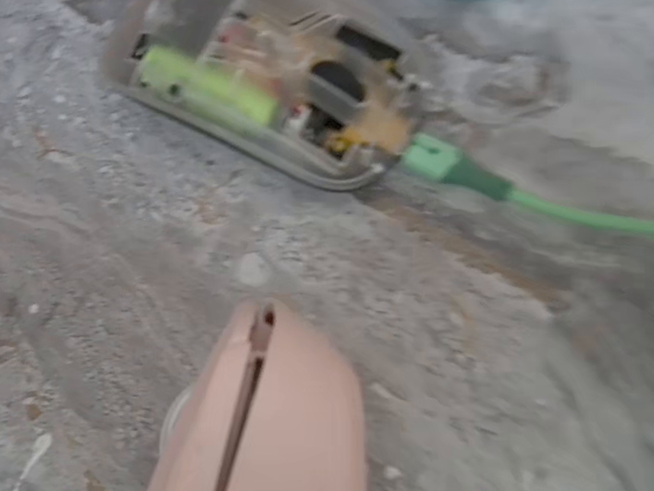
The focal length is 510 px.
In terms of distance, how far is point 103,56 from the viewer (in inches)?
7.07

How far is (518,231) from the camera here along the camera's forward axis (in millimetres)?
163

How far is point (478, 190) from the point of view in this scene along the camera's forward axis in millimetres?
167

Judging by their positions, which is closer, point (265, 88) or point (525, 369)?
point (525, 369)

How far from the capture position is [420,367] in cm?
15.0

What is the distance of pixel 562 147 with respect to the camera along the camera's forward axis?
0.564 ft

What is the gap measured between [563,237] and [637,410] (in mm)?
46

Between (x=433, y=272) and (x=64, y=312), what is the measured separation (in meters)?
0.115

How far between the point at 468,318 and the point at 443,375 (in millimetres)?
17

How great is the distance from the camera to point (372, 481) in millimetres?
139

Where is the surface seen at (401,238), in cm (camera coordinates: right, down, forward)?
(2.0, -0.1, 16.2)

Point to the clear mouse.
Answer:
(268,88)

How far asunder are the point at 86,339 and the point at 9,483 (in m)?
0.048

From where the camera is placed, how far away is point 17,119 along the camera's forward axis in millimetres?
177

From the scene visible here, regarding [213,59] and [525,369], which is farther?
[213,59]

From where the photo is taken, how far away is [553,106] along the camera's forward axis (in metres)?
0.176

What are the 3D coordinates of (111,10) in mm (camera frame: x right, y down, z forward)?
(-81, -81, 191)
